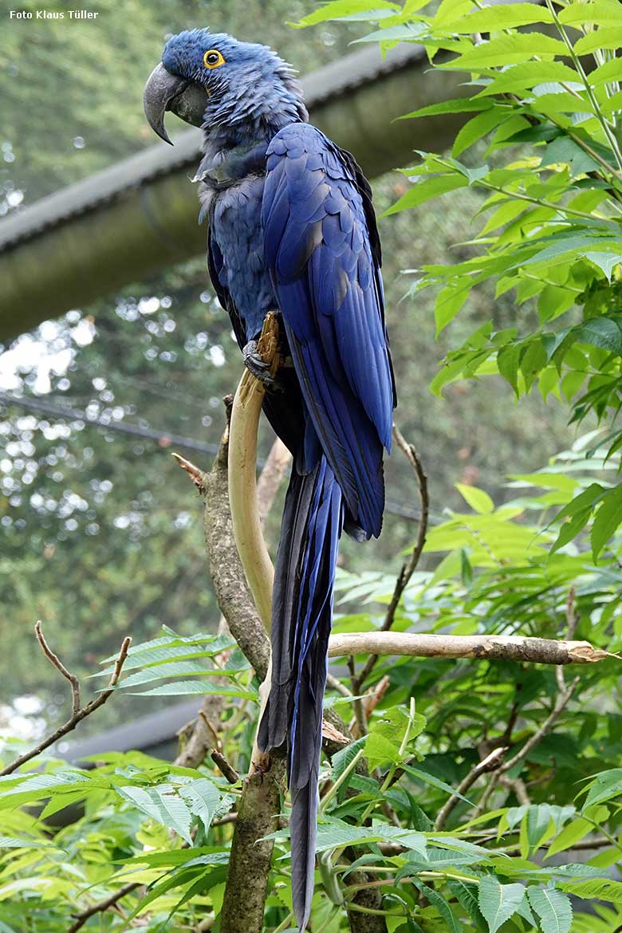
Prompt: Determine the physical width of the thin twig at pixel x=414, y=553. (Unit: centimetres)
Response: 1.0 centimetres

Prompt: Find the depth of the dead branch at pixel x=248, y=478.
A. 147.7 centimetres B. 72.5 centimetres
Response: A

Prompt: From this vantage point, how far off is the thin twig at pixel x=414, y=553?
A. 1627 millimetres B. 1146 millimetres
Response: A

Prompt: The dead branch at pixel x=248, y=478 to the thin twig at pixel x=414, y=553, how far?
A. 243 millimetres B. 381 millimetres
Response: A

